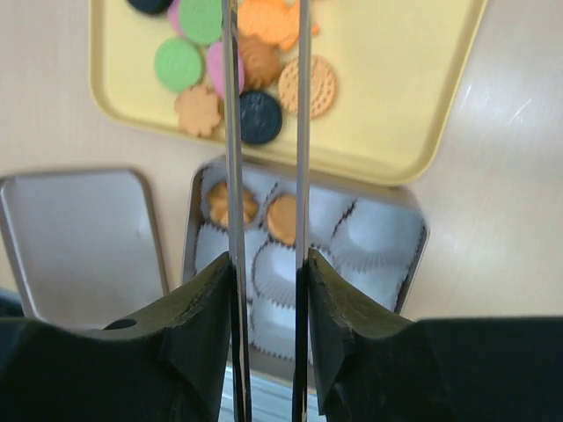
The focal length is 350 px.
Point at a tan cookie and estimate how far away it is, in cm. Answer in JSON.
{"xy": [196, 105], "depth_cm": 30.1}
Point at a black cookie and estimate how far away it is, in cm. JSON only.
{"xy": [260, 112], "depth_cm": 29.1}
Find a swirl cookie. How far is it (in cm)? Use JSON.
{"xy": [260, 61], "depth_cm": 27.3}
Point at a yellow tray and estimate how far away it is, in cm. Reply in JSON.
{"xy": [398, 53], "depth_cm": 27.0}
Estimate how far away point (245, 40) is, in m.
0.27
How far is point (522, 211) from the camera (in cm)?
28.5
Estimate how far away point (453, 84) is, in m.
0.26
